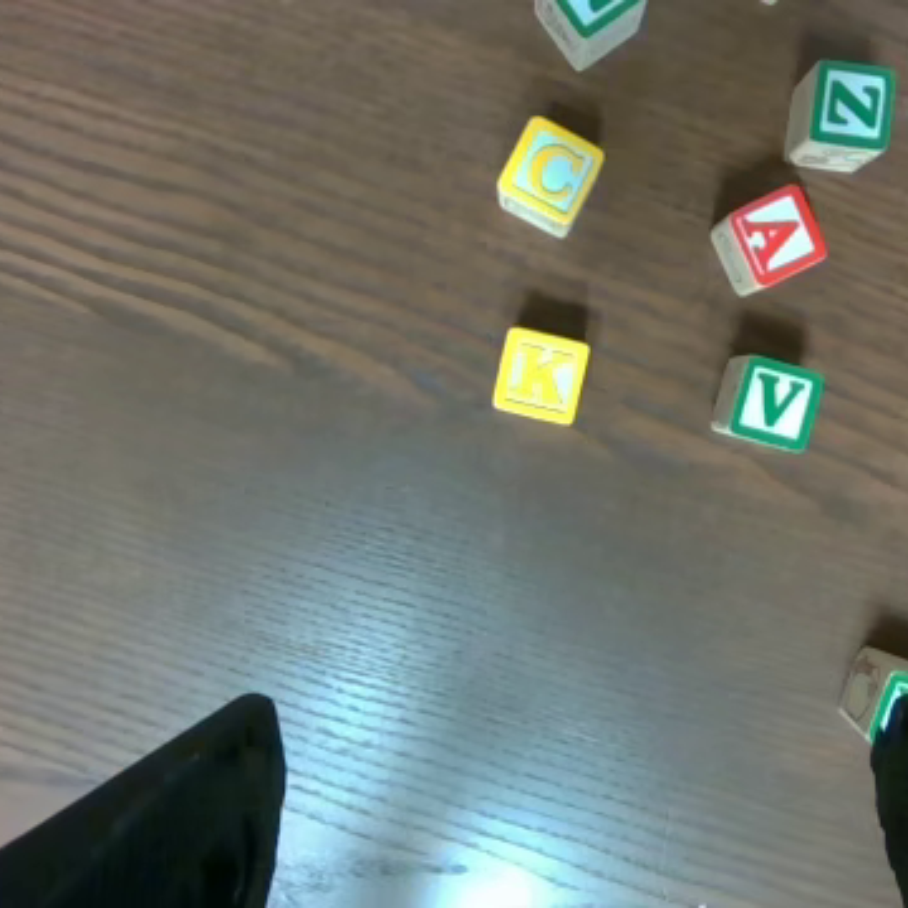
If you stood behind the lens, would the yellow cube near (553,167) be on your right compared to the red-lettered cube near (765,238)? no
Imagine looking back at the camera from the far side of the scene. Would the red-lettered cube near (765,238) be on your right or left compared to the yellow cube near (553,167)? left
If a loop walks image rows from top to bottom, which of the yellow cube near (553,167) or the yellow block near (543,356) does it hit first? the yellow cube
